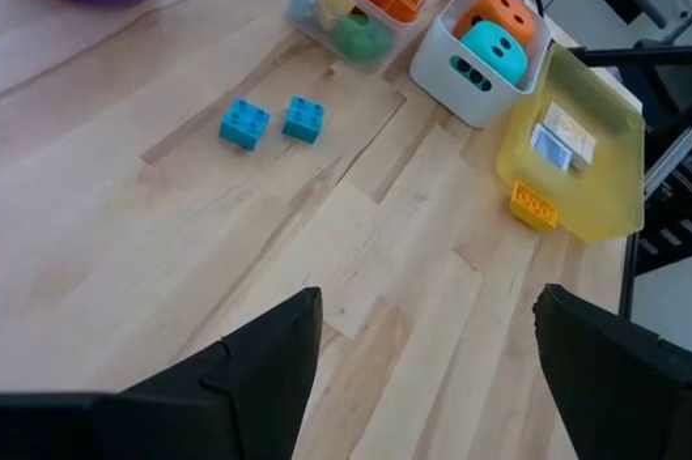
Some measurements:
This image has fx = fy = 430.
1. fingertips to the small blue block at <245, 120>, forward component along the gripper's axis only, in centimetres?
I'd say 27.4 centimetres.
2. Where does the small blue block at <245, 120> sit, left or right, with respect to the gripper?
For the small blue block at <245, 120>, it's left.
